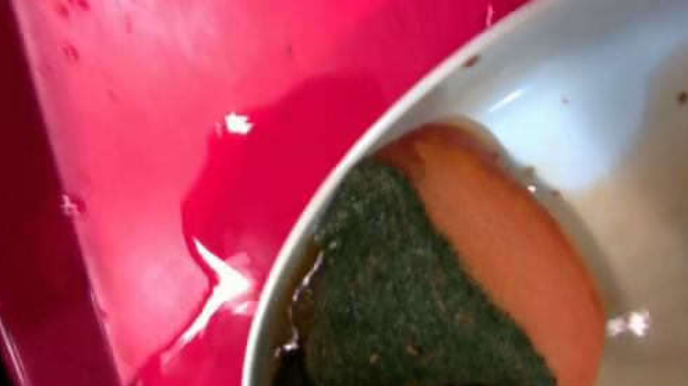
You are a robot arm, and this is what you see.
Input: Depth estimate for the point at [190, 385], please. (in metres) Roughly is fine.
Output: about 0.11 metres
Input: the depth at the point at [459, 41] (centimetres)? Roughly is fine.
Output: about 8 centimetres
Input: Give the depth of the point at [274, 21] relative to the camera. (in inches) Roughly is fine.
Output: about 3 inches
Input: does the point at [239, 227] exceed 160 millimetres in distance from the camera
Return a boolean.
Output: false
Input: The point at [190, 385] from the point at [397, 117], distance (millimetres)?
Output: about 85 millimetres
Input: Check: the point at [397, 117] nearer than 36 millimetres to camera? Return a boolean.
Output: false
